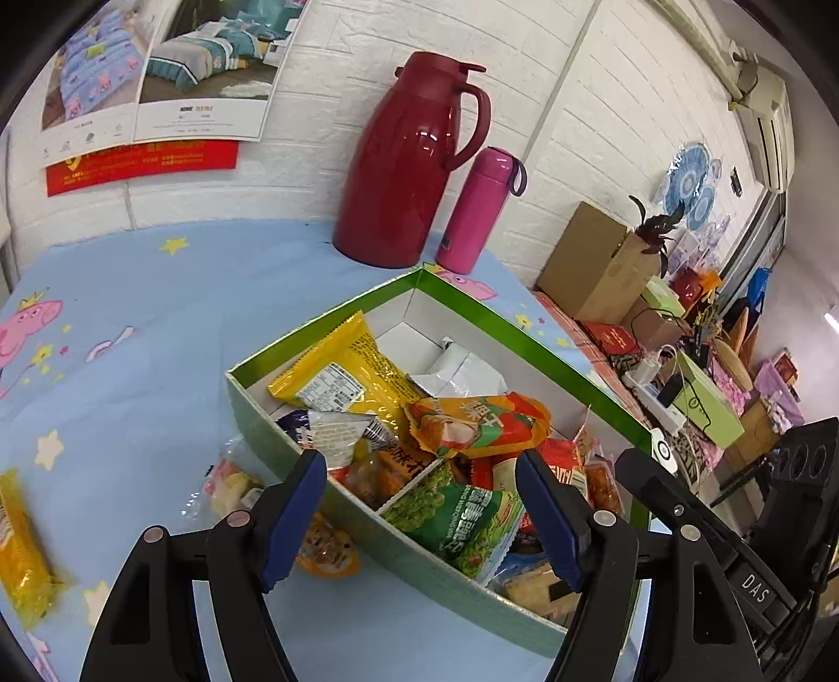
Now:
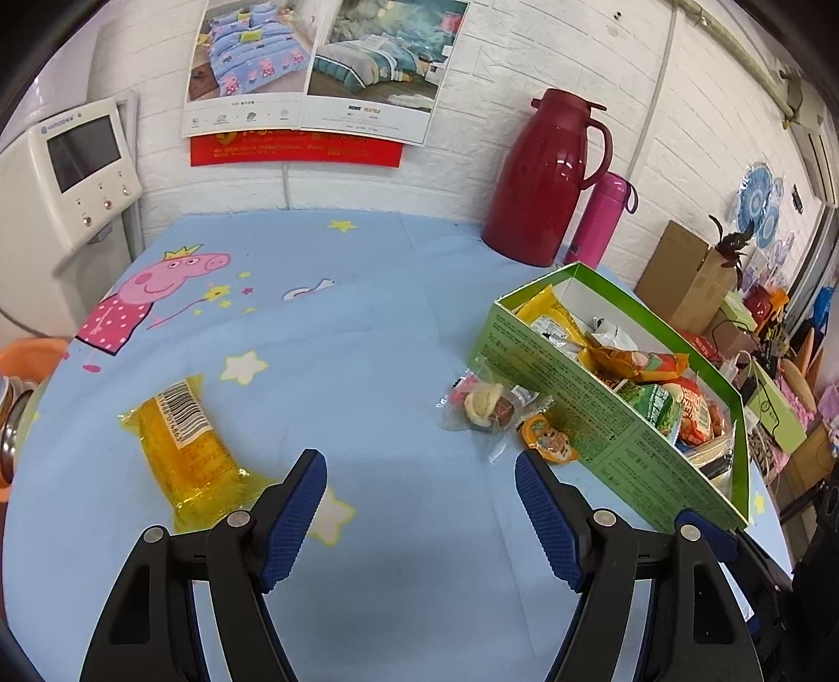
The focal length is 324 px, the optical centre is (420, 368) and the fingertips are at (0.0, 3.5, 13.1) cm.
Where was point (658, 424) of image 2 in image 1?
[464, 549]
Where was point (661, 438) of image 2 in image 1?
[458, 578]
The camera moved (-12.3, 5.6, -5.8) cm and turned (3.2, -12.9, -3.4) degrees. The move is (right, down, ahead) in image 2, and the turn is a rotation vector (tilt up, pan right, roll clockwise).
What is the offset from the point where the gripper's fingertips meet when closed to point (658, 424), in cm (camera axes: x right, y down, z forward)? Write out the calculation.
Same point in image 1: (464, 549)
Lens distortion: noticeable, but triangulation still works here
Without the rotation = (464, 549) rotated by (-3.2, 12.9, 3.4) degrees = (532, 590)
Parallax in y = 590 - 424 = 166 px
Pixels from centre = 590 - 368 = 222 px
Depth = (focal length × move down - pixels from centre × move ahead) / parallax = (324 × 5.6 - 222 × (-5.8)) / 166 = (1814.4 - (-1287.6)) / 166 = 3102 / 166 = 18.7 cm
Right of the camera ≈ 17.3 cm
Down from the camera ≈ 4.1 cm
Offset = (right, down, depth) - fingertips = (17.3, 4.1, 18.7) - (0.0, 3.5, 13.1) = (17.3, 0.6, 5.6) cm
Between the fingers? no
